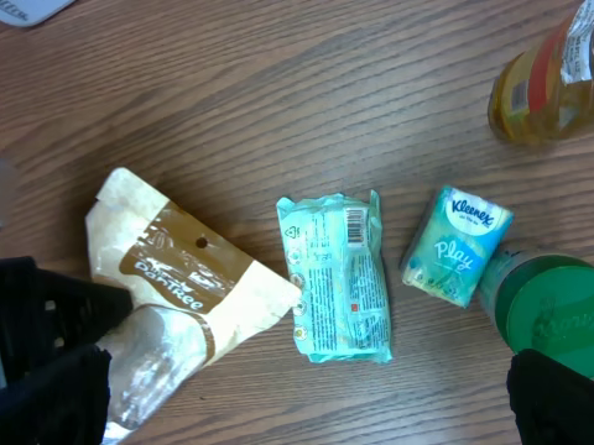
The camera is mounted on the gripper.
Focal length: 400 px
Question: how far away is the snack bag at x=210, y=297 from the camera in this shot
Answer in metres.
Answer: Roughly 0.292 metres.

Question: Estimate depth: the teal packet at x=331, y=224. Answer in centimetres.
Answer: 29.3 centimetres.

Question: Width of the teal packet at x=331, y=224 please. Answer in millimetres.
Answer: Roughly 65 millimetres.

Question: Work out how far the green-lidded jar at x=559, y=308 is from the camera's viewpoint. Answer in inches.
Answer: I'd say 8.4 inches.

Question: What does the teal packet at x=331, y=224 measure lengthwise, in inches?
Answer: It's about 4.8 inches long.

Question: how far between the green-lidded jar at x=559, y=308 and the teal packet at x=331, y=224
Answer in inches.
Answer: Close to 5.9 inches.

